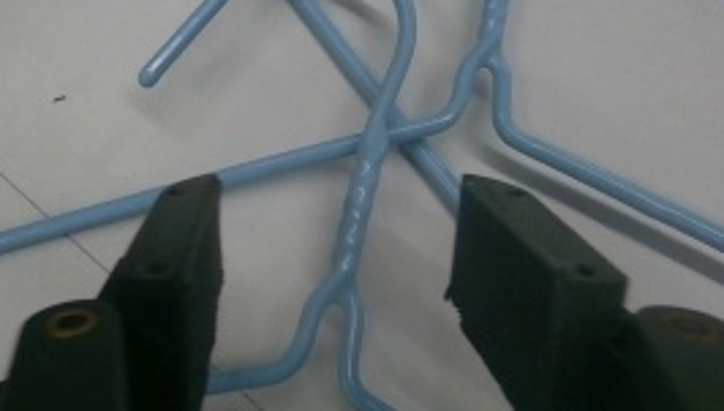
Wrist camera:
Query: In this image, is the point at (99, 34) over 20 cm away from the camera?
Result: no
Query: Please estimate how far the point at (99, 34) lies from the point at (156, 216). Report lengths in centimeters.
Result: approximately 9.1 cm
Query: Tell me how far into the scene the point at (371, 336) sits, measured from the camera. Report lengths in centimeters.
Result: approximately 13.2 cm
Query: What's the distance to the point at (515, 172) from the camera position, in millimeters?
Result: approximately 142 mm
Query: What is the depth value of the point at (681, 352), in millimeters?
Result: approximately 66 mm
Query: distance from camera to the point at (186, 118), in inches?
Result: approximately 5.7 in
